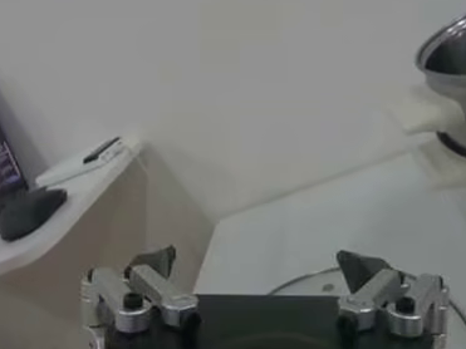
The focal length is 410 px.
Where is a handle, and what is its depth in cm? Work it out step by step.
Pixel: (425, 112)
Endpoints: (390, 111), (458, 105)
Size in the image = √((458 − 390)² + (111 − 105)²) = 68 px
Physical size ≈ 5.9 cm
Distance = focal length × physical size ÷ size in the image = 410 × 5.9 ÷ 68 = 35.6 cm
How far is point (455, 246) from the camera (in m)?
0.471
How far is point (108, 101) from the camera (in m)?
0.756
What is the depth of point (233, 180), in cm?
77.8
